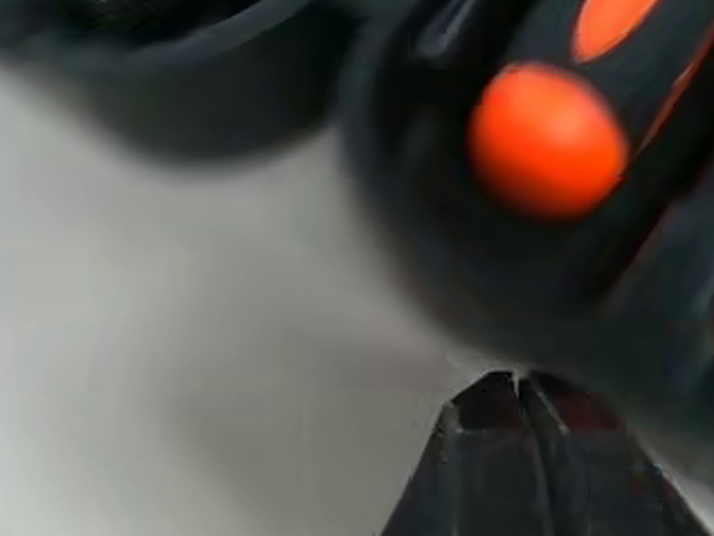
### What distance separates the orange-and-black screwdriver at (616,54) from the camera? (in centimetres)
roughly 12.1 cm

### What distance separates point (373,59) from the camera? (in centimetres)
roughly 12.6 cm

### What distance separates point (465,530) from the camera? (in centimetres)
roughly 6.5 cm

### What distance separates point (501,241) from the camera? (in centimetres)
roughly 12.3 cm

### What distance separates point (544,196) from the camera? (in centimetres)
roughly 12.0 cm

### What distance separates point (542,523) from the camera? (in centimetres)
roughly 6.6 cm

